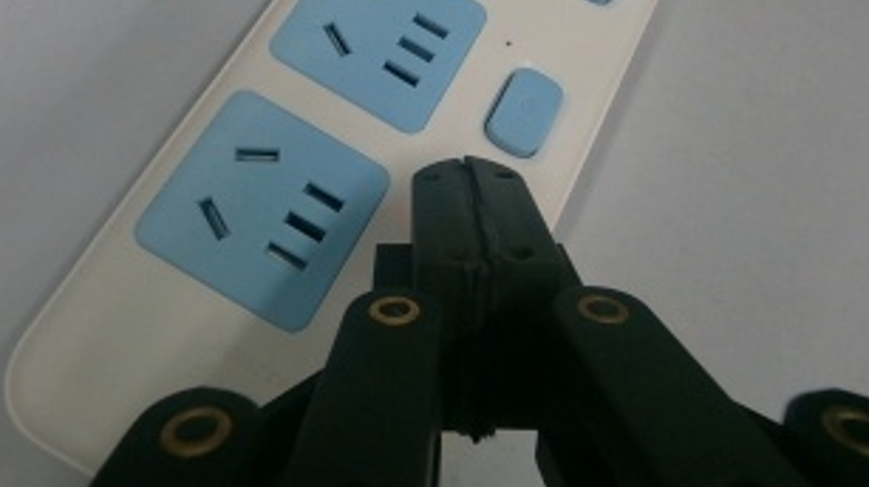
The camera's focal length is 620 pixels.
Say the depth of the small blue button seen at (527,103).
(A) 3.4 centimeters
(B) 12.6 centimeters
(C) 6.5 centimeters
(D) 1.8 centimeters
B
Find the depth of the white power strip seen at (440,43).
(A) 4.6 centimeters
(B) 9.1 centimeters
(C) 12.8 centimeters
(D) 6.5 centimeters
C
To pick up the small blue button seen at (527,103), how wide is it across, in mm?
12 millimeters
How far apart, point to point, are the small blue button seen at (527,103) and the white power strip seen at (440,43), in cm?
2.2 centimeters
